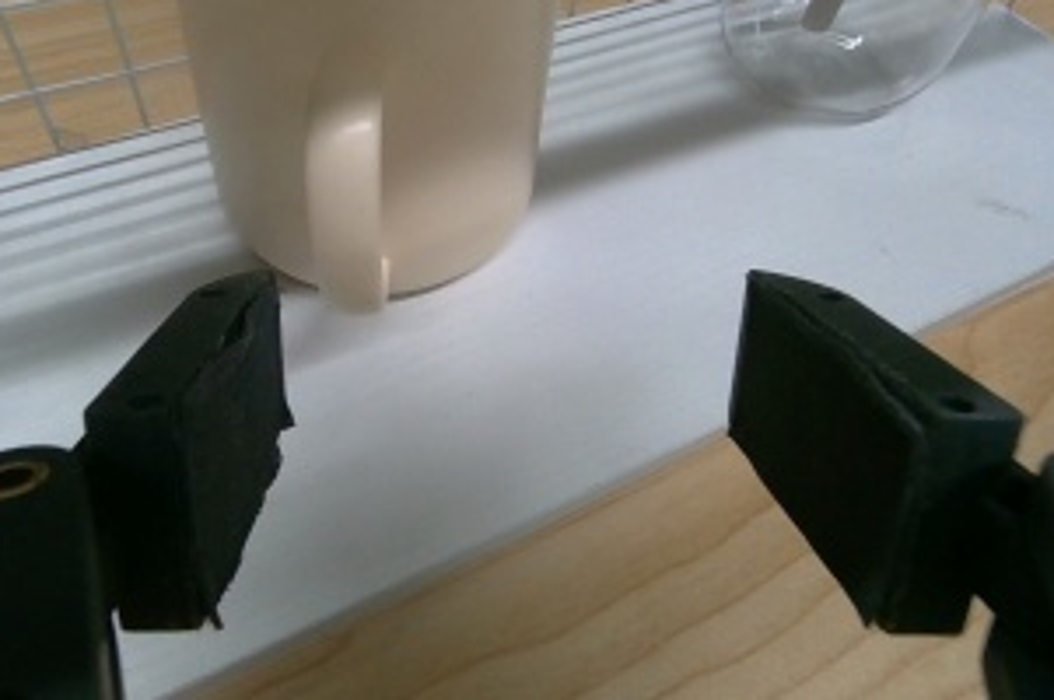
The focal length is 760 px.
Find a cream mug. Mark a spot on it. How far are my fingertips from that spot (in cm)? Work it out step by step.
Where the fingertips would meet: at (499, 330), depth ≈ 11.4 cm
Cream mug: at (369, 71), depth ≈ 12.1 cm
Ahead = object depth - fingertip depth = 12.1 - 11.4 = 0.7 cm
Right of the fingertips ≈ -2.0 cm
Down from the fingertips ≈ -4.1 cm
Total distance = sqrt(ahead^2 + right^2 + down^2) = sqrt(0.7^2 + (-2.0)^2 + (-4.1)^2) = 4.6 cm
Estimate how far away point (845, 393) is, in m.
0.078
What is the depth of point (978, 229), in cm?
21.8
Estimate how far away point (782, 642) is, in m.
0.162
